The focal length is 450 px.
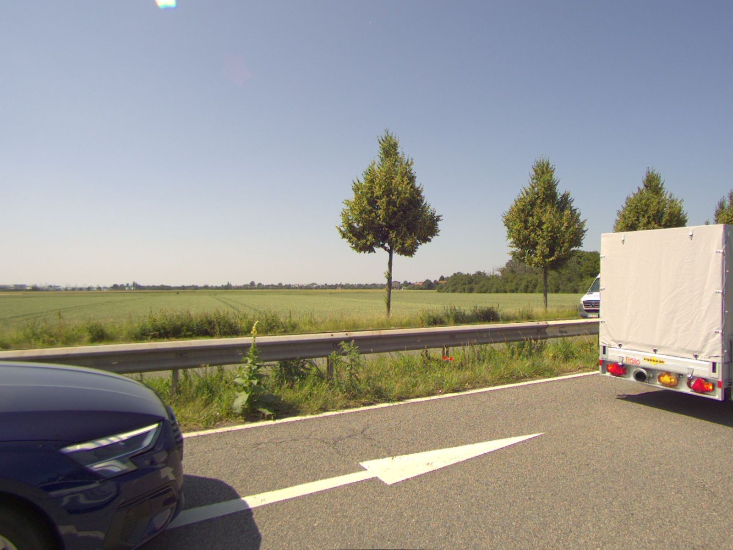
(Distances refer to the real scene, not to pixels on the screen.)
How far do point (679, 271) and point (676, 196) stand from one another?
35.8m

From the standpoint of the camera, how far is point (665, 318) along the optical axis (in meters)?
4.94

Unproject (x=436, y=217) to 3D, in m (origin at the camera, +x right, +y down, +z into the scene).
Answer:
(3.90, -3.06, 24.80)

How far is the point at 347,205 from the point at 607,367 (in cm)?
1895

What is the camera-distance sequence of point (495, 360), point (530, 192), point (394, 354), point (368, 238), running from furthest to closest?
1. point (530, 192)
2. point (368, 238)
3. point (394, 354)
4. point (495, 360)

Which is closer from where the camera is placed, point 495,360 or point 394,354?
point 495,360

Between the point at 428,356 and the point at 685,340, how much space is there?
12.6 ft

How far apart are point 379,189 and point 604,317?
17.3 m

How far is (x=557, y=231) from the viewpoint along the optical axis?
27.1 meters

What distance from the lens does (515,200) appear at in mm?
29720

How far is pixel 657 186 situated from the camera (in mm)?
34687

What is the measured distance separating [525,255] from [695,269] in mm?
24225

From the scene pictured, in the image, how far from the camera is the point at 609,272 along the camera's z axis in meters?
5.51

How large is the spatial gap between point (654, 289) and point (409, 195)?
18482 millimetres

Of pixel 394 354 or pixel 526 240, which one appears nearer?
pixel 394 354

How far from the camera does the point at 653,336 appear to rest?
504 cm

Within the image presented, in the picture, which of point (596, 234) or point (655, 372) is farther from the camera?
point (596, 234)

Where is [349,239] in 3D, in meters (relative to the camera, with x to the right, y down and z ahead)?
(-0.83, -1.69, 22.76)

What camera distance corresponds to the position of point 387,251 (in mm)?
24051

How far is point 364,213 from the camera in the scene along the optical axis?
2222 centimetres

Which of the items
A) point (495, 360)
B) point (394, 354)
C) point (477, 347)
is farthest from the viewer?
point (477, 347)

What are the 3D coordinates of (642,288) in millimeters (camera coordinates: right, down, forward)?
(3256, 159, 5162)

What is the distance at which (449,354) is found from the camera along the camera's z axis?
262 inches
